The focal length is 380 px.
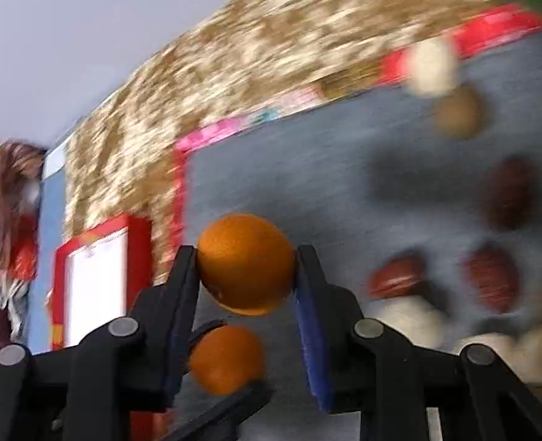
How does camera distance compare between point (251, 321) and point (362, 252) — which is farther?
point (251, 321)

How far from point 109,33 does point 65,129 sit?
340mm

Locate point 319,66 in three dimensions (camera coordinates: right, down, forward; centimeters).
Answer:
(2.8, -8.5, 19.9)

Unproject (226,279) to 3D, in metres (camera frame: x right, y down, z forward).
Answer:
(-0.012, 0.017, 0.105)

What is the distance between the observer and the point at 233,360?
5.92 inches

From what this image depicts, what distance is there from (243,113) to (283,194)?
68 mm

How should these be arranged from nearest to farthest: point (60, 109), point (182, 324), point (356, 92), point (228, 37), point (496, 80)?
1. point (182, 324)
2. point (496, 80)
3. point (356, 92)
4. point (228, 37)
5. point (60, 109)

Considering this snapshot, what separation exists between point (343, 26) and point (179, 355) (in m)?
0.188

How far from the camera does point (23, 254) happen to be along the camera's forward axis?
2.262 ft

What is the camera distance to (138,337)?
2.97 inches

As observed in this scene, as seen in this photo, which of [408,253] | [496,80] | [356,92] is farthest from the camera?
[356,92]

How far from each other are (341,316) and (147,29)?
13.54 inches

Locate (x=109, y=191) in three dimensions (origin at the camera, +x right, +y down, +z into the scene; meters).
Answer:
(-0.180, -0.029, 0.396)

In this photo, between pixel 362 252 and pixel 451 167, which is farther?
pixel 362 252

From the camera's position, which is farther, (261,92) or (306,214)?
(261,92)

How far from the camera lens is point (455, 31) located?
140 mm

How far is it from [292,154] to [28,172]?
2.411ft

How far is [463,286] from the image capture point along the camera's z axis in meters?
0.138

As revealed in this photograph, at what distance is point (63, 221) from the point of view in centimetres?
54.6

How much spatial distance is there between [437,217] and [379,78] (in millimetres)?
72

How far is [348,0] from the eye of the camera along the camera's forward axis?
190 millimetres

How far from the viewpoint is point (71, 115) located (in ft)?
1.771

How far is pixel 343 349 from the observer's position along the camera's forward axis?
79mm
